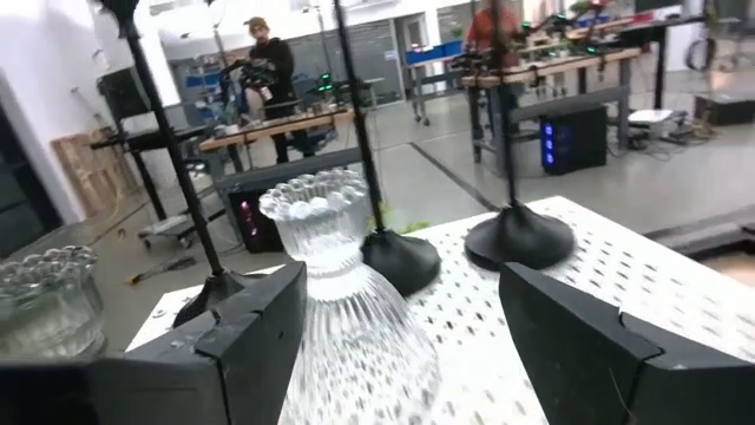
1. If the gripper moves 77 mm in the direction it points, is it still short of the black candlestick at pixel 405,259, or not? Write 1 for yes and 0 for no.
1
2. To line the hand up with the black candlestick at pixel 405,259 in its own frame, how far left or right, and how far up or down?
5 mm to the right, 53 mm down
